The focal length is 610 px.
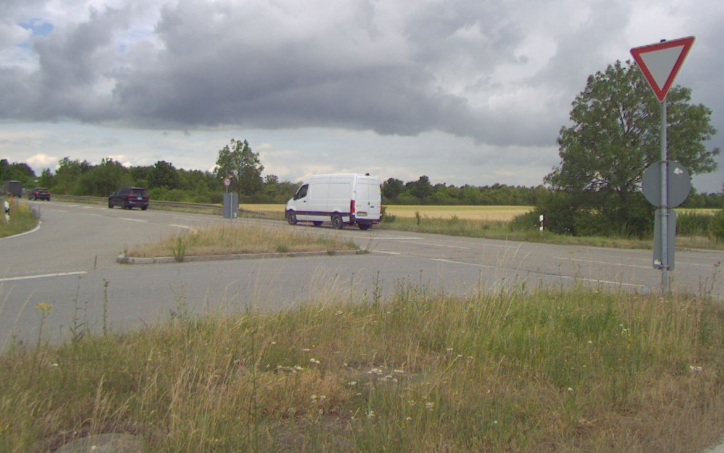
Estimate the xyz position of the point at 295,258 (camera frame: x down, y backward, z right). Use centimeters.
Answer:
(62, -1234, -137)

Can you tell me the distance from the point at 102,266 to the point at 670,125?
30792 millimetres

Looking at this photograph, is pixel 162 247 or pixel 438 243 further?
pixel 438 243

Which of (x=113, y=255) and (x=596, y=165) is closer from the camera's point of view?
(x=113, y=255)

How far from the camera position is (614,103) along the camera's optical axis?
31.1m

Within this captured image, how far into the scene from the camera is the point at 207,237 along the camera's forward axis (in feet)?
45.3

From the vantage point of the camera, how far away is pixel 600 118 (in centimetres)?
3125

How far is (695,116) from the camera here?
32293mm

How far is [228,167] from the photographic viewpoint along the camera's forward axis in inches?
2119

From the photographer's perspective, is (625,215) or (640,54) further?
(625,215)

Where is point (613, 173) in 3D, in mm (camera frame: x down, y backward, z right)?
(-2388, -29040, 11597)

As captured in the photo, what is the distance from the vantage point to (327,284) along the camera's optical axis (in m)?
9.53

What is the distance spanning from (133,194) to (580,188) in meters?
33.0

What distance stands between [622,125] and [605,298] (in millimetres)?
27258

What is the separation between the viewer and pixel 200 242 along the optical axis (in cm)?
1318

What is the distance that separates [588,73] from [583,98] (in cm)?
133

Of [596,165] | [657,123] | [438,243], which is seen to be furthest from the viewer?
[657,123]

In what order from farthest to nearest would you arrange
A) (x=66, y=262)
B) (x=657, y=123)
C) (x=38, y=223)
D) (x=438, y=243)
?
(x=657, y=123) → (x=38, y=223) → (x=438, y=243) → (x=66, y=262)

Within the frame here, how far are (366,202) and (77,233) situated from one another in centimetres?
1370

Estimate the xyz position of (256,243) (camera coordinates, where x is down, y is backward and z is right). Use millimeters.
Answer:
(355, -13500, -2367)

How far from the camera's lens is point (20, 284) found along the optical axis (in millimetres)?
8748

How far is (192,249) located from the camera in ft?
40.9

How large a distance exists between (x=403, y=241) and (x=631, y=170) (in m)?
15.4
